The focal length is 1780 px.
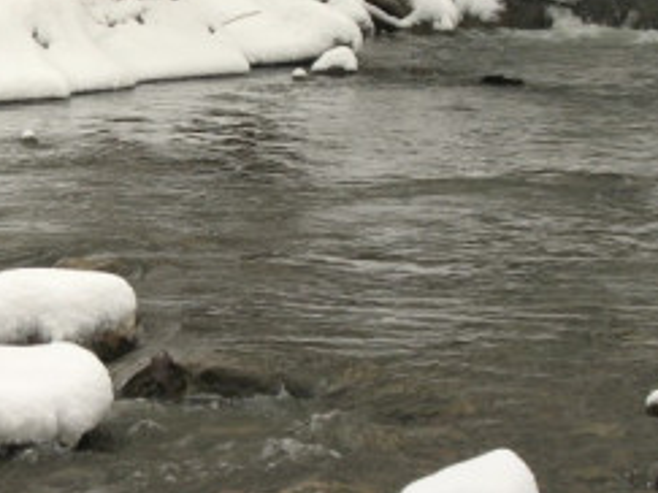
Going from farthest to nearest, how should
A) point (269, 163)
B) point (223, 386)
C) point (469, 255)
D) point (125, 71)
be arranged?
point (125, 71) > point (269, 163) > point (469, 255) > point (223, 386)

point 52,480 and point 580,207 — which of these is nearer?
point 52,480

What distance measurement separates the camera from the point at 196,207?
9184mm

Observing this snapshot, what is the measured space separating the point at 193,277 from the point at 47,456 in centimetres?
224

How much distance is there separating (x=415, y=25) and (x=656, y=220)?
265 inches

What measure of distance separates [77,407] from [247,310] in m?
1.70

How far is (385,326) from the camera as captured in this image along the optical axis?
23.7 feet

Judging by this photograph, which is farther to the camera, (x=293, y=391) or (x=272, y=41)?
(x=272, y=41)

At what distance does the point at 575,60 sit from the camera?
14.0 metres

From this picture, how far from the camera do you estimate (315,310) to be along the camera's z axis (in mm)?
7455

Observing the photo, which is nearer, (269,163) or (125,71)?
(269,163)

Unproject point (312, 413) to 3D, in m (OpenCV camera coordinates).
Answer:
(-0.06, 0.58, 6.25)

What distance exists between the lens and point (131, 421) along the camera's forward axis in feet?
20.1

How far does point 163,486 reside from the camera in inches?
220

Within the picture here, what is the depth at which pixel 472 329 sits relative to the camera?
7.23 metres

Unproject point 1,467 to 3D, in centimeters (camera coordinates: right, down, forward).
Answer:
(-106, 71, 569)

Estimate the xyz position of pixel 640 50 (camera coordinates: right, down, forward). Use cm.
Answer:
(250, -159, 1462)

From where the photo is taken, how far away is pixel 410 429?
6132 mm

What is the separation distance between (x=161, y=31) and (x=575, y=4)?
15.3 feet

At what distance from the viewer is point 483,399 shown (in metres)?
6.43

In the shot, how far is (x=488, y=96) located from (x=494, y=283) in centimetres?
475

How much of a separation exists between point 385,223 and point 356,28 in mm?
5946

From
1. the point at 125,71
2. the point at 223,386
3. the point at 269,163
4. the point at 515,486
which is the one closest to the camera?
the point at 515,486
